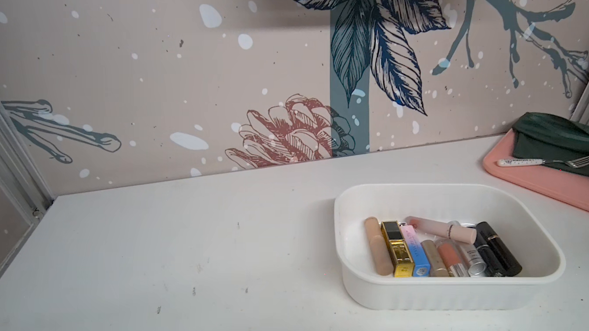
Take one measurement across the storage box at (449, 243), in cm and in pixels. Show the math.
Actual size ≈ 16.4 cm
Edge pixels: (449, 184), (449, 309)
Size in the image = 309 − 184 = 125 px
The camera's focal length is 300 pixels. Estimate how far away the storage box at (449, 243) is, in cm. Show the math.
Depth = focal length × actual size ÷ size in the image = 300 × 16.4 ÷ 125 = 39.4 cm
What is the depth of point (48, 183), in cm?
52.4
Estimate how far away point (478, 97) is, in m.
0.68
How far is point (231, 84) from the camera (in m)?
0.53
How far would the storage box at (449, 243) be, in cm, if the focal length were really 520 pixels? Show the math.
Depth = focal length × actual size ÷ size in the image = 520 × 16.4 ÷ 125 = 68.2 cm
